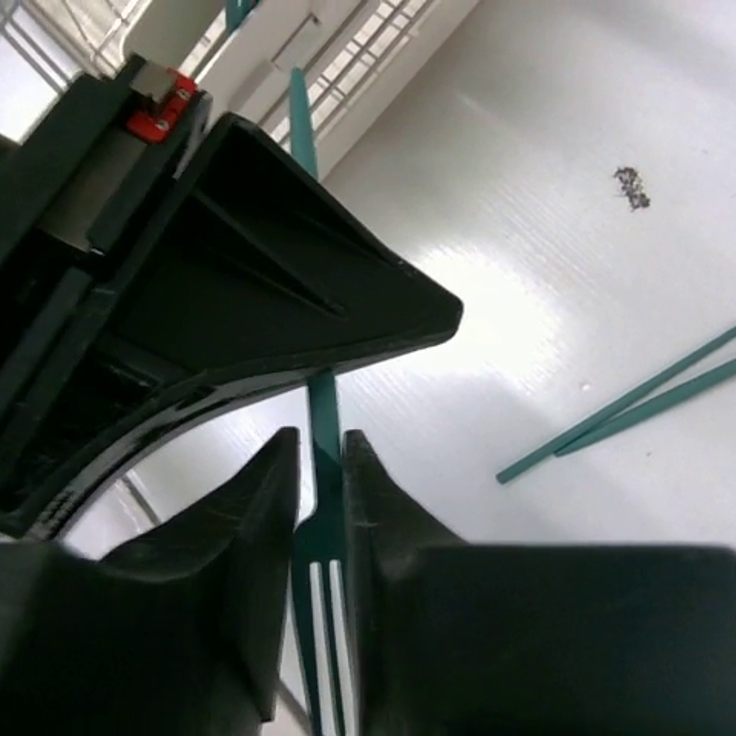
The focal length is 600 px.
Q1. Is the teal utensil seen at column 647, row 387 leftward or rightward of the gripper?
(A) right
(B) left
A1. A

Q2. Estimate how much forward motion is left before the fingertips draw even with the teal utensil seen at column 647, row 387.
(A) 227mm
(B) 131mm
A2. B

